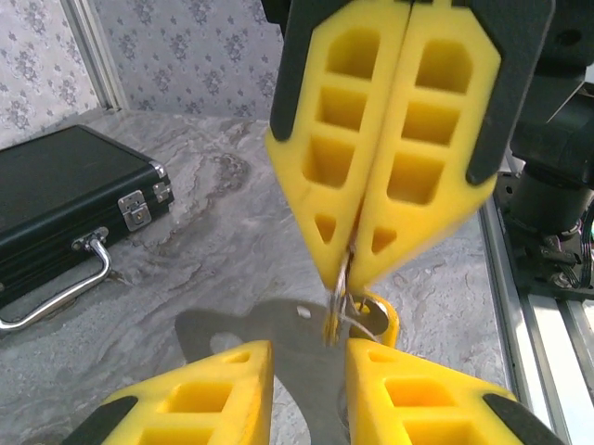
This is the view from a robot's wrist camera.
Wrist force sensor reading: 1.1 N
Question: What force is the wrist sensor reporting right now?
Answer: The wrist force sensor is reporting 1.1 N.

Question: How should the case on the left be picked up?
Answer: Lift it by its handle, after checking that the latches are fastened.

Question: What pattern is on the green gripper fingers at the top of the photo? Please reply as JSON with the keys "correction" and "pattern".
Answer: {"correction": "The fingers are yellow, not green.", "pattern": "recessed cutouts in rows"}

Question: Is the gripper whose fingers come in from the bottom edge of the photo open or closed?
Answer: Open, with a visible gap

Question: is the camera less than 70 centimeters away from the black case located at x=57, y=213
Return a boolean.
Answer: True

Question: Looking at this photo, is the spot at pixel x=98, y=203 or the spot at pixel x=437, y=225 farther from where the picture was taken?
Answer: The spot at pixel x=98, y=203.

